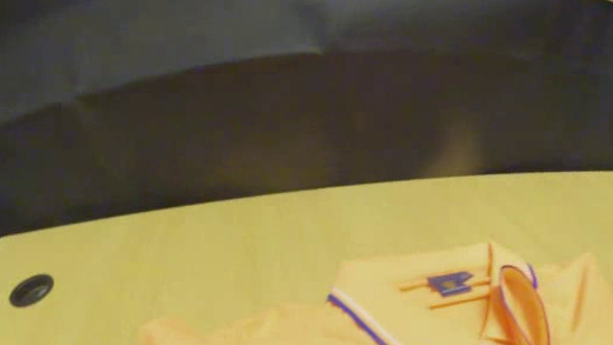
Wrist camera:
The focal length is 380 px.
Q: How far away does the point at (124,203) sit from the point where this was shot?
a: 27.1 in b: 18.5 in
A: b
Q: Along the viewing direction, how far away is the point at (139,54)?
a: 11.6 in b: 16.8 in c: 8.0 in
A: b
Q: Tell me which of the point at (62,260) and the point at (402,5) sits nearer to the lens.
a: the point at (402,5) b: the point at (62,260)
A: b
